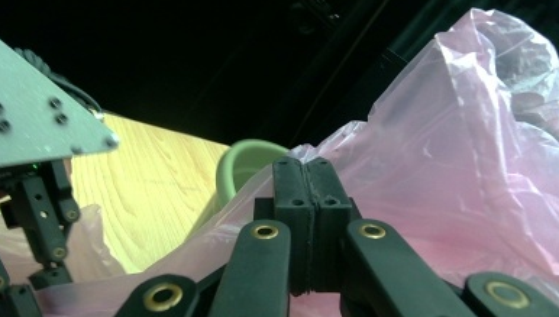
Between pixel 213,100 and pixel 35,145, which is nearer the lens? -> The nearer one is pixel 35,145.
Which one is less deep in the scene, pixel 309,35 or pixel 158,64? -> Pixel 158,64, I think.
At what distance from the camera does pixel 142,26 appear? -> Maybe 1.14 meters.
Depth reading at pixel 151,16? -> 1.13 meters from the camera.
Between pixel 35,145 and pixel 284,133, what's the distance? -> About 1.53 meters.
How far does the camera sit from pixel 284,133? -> Roughly 1.65 meters.
